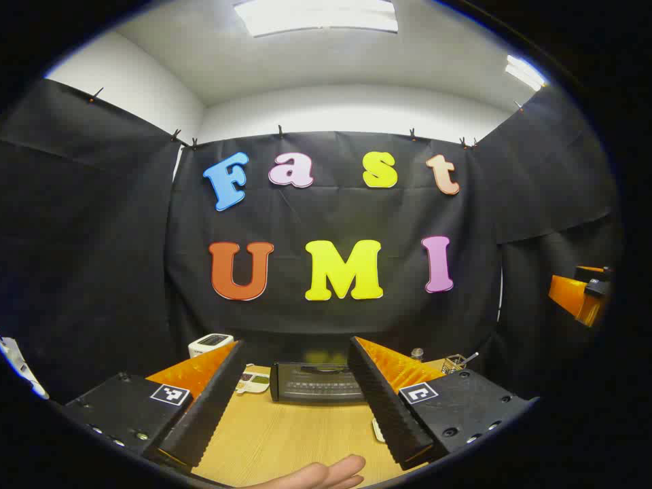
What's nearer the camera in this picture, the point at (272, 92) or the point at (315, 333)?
The point at (315, 333)
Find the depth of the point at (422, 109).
Approximately 1.21 meters
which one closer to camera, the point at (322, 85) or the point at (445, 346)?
The point at (445, 346)
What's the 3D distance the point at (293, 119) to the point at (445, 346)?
Approximately 1.75 meters
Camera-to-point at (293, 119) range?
Approximately 1.25 meters
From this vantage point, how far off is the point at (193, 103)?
Approximately 1.20 meters
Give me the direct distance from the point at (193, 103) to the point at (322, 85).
Approximately 1.10 meters
